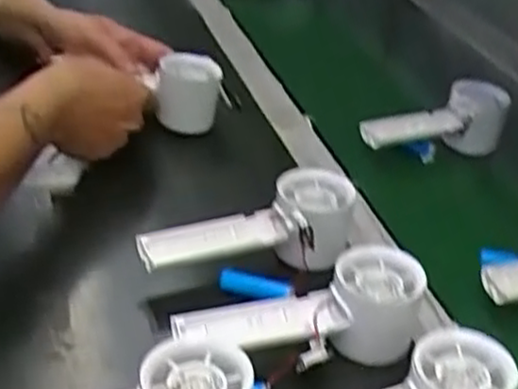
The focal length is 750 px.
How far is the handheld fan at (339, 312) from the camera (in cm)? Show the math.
Opposite edges: (170, 317), (409, 350)
Actual size ≈ 15.4 cm
Apparent size = √((409 - 170)² + (350 - 317)²) = 241 px
Distance from the camera = focal length × actual size / apparent size = 750 × 15.4 / 241 = 47.9 cm
